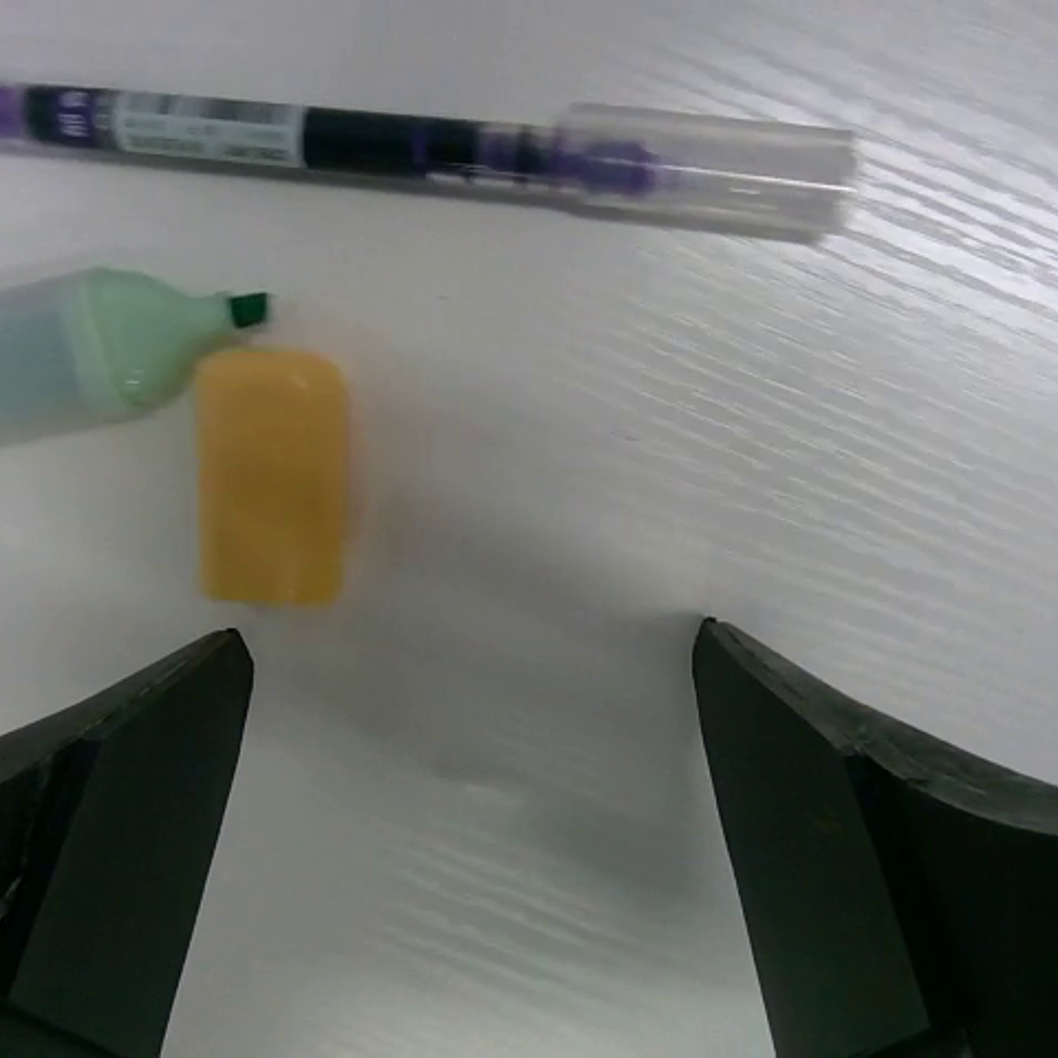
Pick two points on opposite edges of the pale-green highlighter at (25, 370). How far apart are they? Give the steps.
Physical size ≈ 2.5 cm
Endpoints: (8, 287), (40, 438)
Apparent size = √((40 − 8)² + (438 − 287)²) = 154 px
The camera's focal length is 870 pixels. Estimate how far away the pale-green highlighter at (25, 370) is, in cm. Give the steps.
Distance from the camera = focal length × physical size / apparent size = 870 × 2.5 / 154 = 14.1 cm
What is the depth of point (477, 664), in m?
0.154
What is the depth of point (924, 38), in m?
0.127
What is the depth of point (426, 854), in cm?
16.3
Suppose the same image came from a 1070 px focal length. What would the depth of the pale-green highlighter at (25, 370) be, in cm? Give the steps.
Distance from the camera = focal length × physical size / apparent size = 1070 × 2.5 / 154 = 17.4 cm
